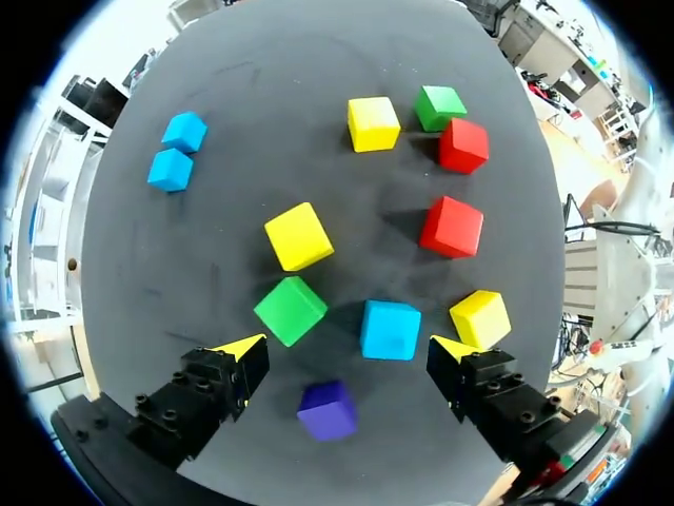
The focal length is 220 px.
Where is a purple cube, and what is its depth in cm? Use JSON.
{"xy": [326, 411], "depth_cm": 11.5}
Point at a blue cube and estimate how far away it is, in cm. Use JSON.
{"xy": [392, 324], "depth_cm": 11.7}
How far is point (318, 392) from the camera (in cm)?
13.4
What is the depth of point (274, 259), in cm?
15.2
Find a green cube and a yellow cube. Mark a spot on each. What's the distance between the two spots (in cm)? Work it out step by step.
Green cube: at (291, 308), depth ≈ 12.0 cm
Yellow cube: at (298, 237), depth ≈ 12.2 cm
Offset across the image ≈ 4.0 cm
Depth offset = 12.2 - 12.0 = 0.2 cm
Straight-line distance = sqrt(offset across the image^2 + depth offset^2) = sqrt(4.0^2 + 0.2^2) = 4.0 cm
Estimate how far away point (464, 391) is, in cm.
6.7
